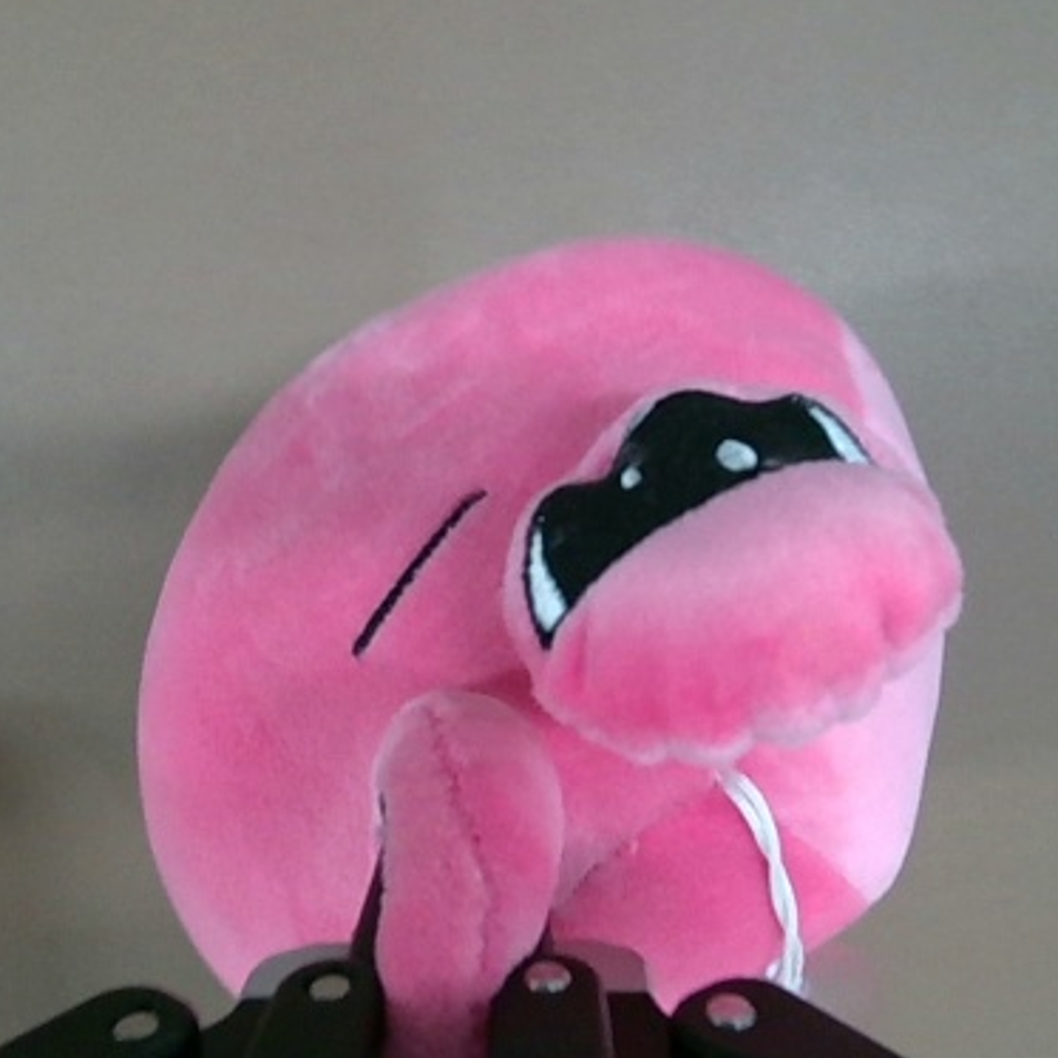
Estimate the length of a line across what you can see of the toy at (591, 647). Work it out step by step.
True size ≈ 14.2 cm
Endpoints: (158, 856), (925, 487)
Apparent size = sqrt((925 - 158)^2 + (856 - 487)^2) = 851 px
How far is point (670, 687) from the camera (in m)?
0.156
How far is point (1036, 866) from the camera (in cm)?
42.5
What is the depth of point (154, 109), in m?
0.400
